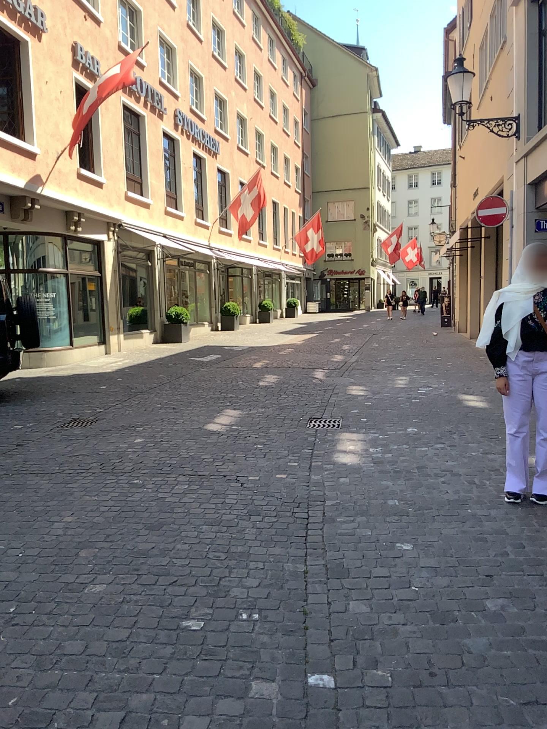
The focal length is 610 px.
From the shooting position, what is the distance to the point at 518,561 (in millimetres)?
3084

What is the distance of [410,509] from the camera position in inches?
152

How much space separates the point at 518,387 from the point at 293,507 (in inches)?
63.9

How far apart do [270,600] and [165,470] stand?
229 cm

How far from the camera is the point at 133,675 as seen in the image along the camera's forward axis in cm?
219

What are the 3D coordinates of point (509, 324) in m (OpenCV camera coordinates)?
(1.48, -0.24, 3.82)

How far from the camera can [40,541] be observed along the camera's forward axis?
11.3ft

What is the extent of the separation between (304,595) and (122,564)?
97 cm

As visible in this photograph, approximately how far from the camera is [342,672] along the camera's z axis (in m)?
2.21

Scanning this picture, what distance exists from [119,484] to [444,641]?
2781 millimetres

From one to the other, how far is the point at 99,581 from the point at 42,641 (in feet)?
1.75

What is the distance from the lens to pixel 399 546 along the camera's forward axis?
131 inches

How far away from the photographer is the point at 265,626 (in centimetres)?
254

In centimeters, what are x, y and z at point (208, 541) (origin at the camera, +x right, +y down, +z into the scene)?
(-38, 101, 343)

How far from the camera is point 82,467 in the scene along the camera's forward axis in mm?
4969

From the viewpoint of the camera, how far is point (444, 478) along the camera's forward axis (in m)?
4.46

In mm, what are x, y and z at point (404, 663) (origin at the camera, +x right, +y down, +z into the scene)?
(481, 1115, 2250)
